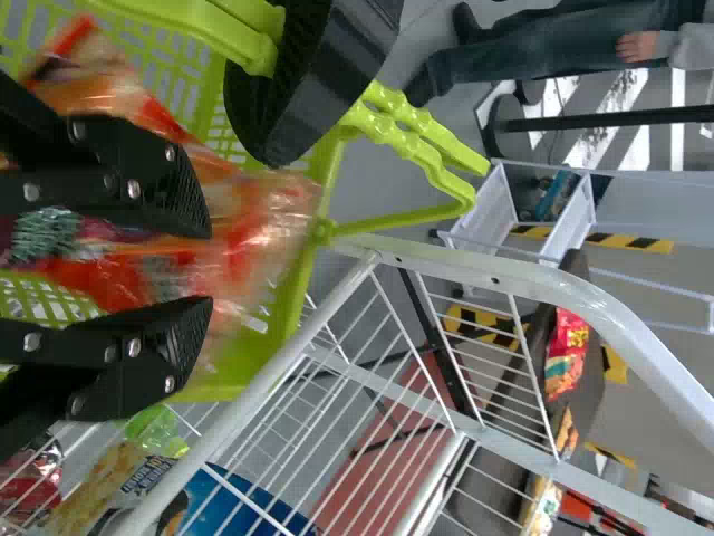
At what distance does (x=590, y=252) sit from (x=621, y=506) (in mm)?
1862

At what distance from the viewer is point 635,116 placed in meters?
1.79

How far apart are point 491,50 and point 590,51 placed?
0.33 meters

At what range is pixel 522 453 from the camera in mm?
426

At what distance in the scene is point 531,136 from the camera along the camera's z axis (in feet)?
7.94

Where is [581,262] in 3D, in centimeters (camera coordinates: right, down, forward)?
(61.4, -0.7, 122.3)

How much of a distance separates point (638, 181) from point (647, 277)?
1.987 ft

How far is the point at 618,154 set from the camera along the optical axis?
342.0cm

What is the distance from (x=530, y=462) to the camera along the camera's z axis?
41.7 centimetres

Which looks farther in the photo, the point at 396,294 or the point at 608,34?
the point at 396,294

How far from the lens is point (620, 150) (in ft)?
11.31

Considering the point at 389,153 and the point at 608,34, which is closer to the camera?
the point at 608,34

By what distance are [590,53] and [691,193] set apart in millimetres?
1028

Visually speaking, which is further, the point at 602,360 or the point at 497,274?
the point at 602,360

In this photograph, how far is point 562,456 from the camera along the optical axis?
1147 mm

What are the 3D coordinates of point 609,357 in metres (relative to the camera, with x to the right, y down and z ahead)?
(0.910, 0.341, 1.604)

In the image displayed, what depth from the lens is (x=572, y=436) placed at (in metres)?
1.19

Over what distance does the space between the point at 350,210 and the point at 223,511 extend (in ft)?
4.25

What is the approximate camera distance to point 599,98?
302.7 centimetres

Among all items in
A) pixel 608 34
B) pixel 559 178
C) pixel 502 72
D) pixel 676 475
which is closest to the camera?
pixel 608 34

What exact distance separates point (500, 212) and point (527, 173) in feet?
1.45

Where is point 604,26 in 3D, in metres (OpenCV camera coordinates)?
(0.688, -0.682, 1.238)

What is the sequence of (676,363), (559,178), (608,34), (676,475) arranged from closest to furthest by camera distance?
(676,363), (608,34), (676,475), (559,178)
